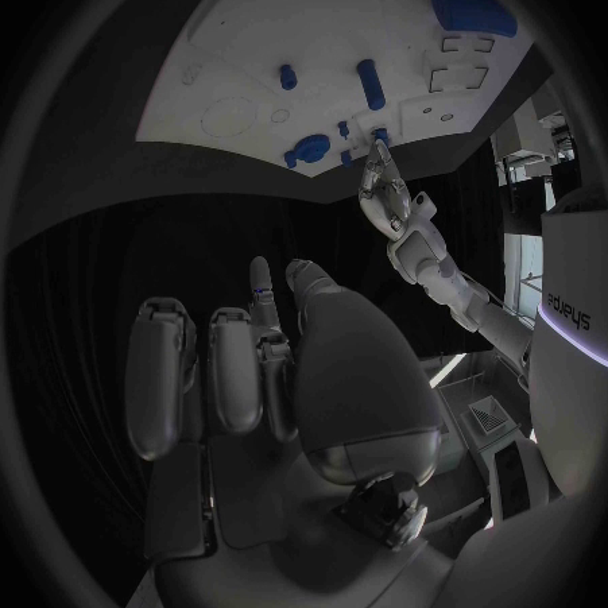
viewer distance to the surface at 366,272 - 994 mm
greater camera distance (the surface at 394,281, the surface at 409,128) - The surface at 394,281
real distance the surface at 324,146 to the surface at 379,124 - 93 mm
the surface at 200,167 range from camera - 225 mm
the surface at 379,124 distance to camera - 212 mm
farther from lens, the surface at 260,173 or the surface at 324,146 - The surface at 260,173
